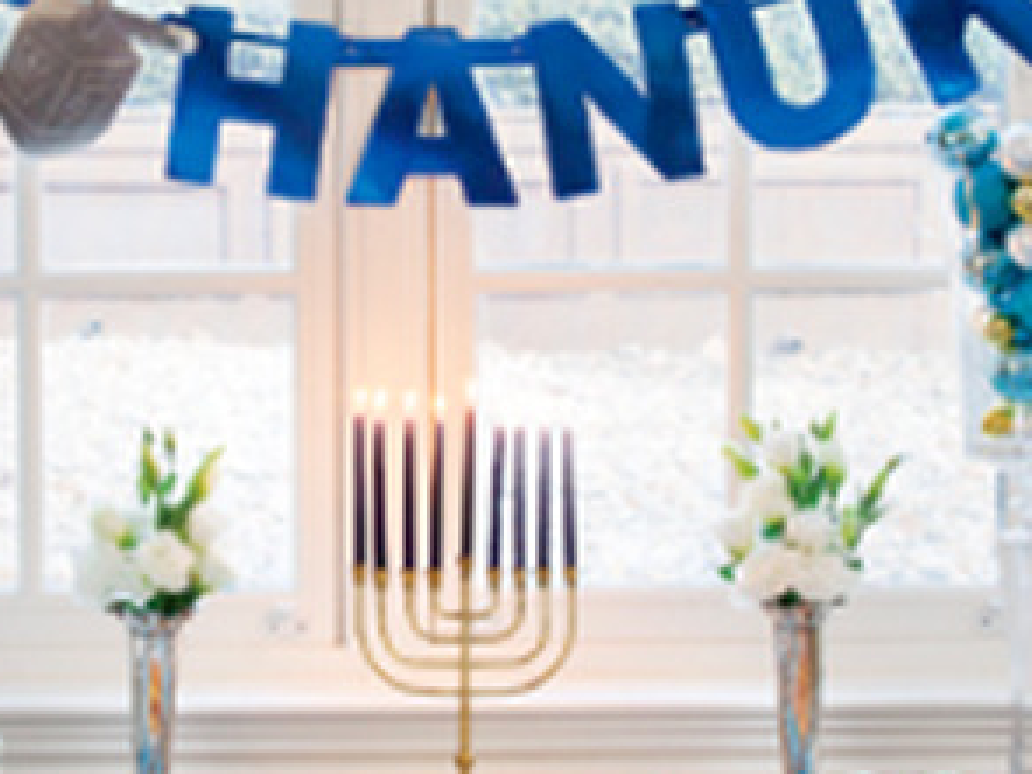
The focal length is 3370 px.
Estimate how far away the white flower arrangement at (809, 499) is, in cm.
302.1
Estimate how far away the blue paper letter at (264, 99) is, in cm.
315.4
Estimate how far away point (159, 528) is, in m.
2.94
